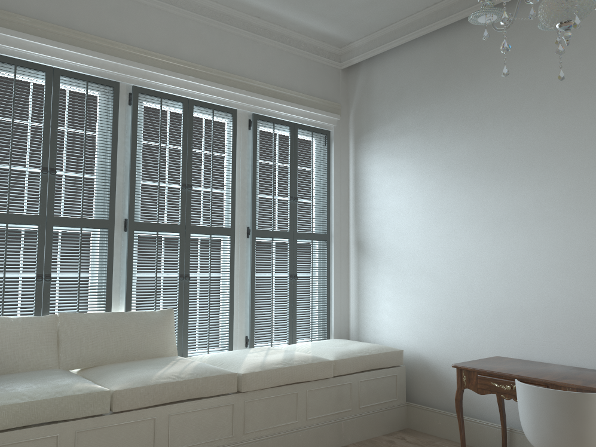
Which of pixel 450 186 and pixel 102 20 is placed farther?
pixel 450 186

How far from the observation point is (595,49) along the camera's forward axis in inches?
132

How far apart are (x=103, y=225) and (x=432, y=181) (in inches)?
99.4

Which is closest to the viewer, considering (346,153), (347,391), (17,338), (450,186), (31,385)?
(31,385)

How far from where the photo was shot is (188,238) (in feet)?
12.9

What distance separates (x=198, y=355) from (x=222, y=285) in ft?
2.01

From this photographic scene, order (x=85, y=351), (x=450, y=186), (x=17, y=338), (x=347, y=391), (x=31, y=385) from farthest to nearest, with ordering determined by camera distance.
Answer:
(x=450, y=186) → (x=347, y=391) → (x=85, y=351) → (x=17, y=338) → (x=31, y=385)

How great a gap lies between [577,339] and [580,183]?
993 mm

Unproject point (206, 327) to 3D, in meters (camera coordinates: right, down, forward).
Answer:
(-0.69, 0.78, 3.99)

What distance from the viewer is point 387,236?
4617 mm

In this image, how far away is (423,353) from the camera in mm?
4243

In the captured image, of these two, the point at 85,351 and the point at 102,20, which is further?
the point at 102,20

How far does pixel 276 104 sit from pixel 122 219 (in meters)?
1.68

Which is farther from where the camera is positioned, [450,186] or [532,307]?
[450,186]

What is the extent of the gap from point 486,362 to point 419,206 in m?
1.44

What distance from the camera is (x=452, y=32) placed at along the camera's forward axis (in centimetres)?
422

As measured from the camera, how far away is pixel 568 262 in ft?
11.2

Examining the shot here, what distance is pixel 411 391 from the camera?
14.1 feet

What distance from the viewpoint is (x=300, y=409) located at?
3.56 metres

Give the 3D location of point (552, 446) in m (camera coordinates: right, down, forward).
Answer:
(1.17, 1.02, 2.42)

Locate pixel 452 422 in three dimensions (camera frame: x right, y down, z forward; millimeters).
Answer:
(1140, 1463, 3893)

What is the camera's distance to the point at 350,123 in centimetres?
507

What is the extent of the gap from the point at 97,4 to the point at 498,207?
10.3 feet
